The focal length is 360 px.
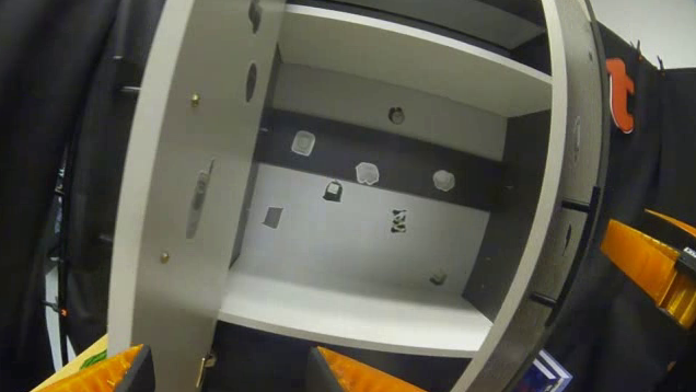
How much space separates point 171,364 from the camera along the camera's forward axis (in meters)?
0.20

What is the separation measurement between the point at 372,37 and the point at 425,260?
471mm

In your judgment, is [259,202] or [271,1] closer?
[271,1]

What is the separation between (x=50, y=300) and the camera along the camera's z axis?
1.978 ft

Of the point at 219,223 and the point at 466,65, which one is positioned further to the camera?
the point at 466,65

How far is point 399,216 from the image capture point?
681 millimetres

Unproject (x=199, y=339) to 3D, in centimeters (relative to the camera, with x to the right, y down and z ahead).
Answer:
(-13.4, 16.1, 29.0)

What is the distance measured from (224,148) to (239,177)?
85 millimetres

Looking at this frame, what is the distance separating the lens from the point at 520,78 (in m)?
0.45

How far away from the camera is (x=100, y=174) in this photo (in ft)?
1.99

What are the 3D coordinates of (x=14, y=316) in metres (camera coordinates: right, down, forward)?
(-0.645, 0.292, 0.423)

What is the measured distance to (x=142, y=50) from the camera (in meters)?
0.62

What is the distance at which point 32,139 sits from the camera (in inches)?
16.51

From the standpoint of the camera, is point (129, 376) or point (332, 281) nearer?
point (129, 376)

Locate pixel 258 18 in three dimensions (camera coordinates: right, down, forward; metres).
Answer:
(-0.061, -0.164, 0.243)

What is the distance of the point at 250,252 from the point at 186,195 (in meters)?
0.52

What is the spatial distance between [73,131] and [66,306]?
0.49 metres

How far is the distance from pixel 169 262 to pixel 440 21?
0.71 meters

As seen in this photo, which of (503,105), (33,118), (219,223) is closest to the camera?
(219,223)

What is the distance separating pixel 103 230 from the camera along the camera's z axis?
2.078 feet

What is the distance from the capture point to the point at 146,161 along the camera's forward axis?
0.381 ft

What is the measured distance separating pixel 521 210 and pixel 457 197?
5.72 inches

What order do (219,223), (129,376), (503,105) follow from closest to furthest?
(129,376)
(219,223)
(503,105)
